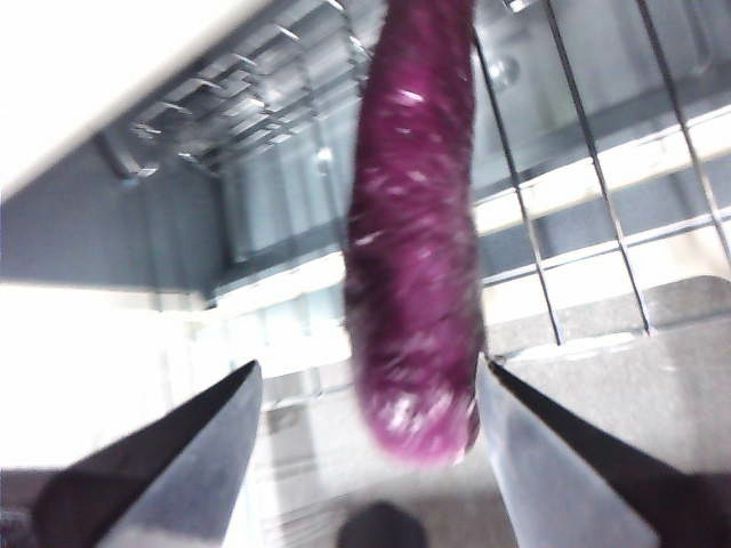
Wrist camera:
Measured from the camera, the eggplant @ (417, 246) sits behind the point at (70, 529) by 7.3 centimeters.
The scene depth at the point at (295, 521) is 29.2 centimeters.
Between the point at (472, 323) and the point at (650, 174), the nearer to the camera turns out to be the point at (472, 323).
In camera coordinates, the point at (101, 323) has a depth of 22.6 centimeters.
The eggplant @ (417, 246) and the point at (472, 323) are 2.4 centimeters apart.
The picture puts the point at (287, 199) at a depth of 27.2 centimeters.
The distance separating the point at (295, 521) and the point at (650, 174) is roughly 25.1 centimeters.
